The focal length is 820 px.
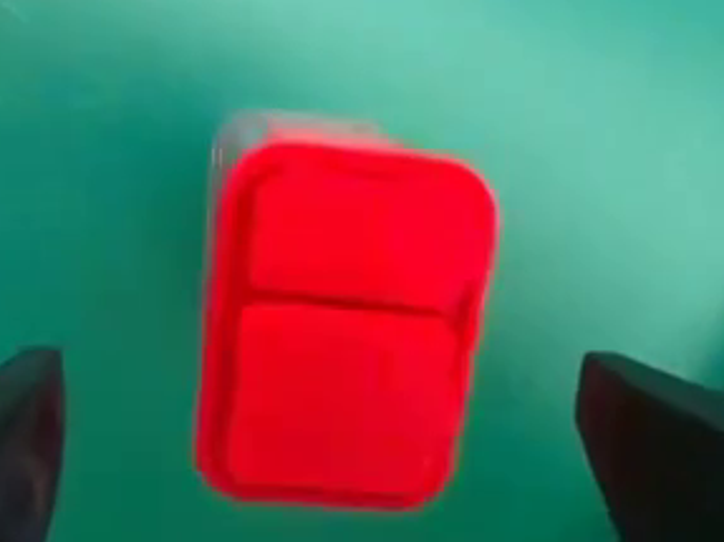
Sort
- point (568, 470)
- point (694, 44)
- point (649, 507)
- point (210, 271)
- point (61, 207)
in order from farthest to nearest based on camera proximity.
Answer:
point (568, 470) → point (694, 44) → point (61, 207) → point (210, 271) → point (649, 507)

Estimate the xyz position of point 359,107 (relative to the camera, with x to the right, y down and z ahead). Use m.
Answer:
(-0.001, -0.043, 0.217)

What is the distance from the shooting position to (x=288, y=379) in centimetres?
14.2

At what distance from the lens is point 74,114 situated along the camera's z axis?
0.667 ft

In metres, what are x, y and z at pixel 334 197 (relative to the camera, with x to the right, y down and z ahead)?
(-0.005, -0.012, 0.137)

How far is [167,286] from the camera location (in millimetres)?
219

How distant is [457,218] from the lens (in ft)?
0.468

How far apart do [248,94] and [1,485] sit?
0.147 meters

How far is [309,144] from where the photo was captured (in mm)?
137

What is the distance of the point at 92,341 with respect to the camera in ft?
0.717

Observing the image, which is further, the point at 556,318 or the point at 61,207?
the point at 556,318

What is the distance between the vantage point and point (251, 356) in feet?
0.460

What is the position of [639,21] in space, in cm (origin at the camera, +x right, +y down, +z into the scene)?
(7.1, -6.6, 22.5)

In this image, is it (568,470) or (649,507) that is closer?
(649,507)

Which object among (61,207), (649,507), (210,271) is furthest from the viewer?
(61,207)

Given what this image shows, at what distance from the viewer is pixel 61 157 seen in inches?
8.08

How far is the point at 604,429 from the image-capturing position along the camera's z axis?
108mm

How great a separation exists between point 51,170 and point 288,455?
107 mm

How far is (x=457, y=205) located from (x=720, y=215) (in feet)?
0.426

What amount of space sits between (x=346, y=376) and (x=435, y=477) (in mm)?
27

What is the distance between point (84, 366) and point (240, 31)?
0.326ft

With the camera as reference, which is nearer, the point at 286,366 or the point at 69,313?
the point at 286,366

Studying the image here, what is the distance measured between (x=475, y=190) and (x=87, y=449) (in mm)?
142
